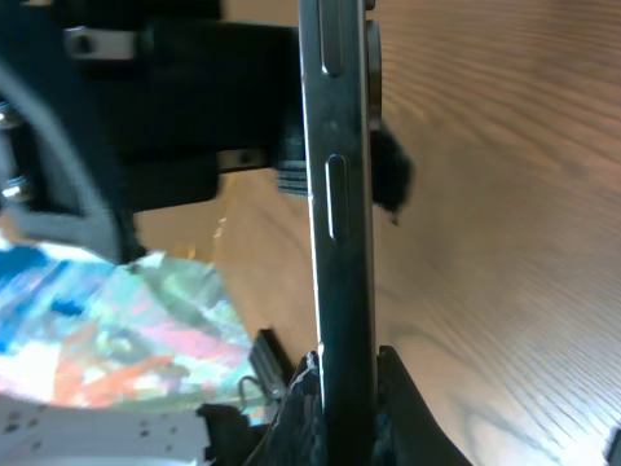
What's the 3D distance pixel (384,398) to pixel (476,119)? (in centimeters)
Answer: 37.6
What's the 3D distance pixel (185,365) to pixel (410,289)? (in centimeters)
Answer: 86.1
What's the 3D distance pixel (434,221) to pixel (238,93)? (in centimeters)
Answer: 30.4
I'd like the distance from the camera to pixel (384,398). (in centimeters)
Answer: 7.0
